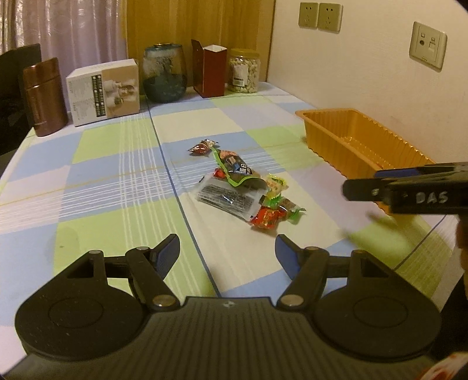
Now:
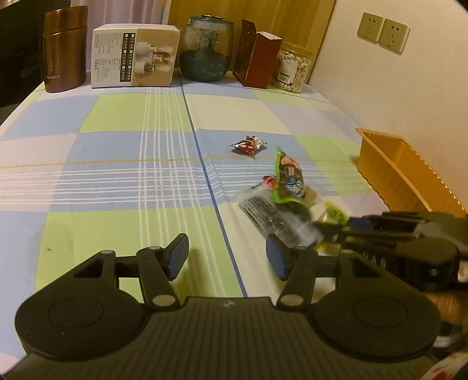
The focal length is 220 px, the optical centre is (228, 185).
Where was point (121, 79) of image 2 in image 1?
[98, 115]
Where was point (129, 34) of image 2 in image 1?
[96, 76]
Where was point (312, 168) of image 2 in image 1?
[260, 154]
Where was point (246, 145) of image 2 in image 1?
[199, 147]
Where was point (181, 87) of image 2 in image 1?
[149, 111]
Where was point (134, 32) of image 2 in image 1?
[100, 73]
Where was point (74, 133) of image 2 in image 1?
[68, 165]
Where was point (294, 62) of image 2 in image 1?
[244, 66]
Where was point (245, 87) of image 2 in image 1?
[204, 99]
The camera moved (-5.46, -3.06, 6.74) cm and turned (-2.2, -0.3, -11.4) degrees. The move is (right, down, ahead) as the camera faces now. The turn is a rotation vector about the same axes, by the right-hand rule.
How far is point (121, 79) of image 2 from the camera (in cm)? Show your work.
Match in image 1: (98, 115)
Lens distortion: too large to triangulate
Depth ~ 38.0 cm
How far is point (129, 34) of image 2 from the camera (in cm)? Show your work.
Match in image 1: (96, 76)
Lens distortion: too large to triangulate
Depth ~ 31.9 cm
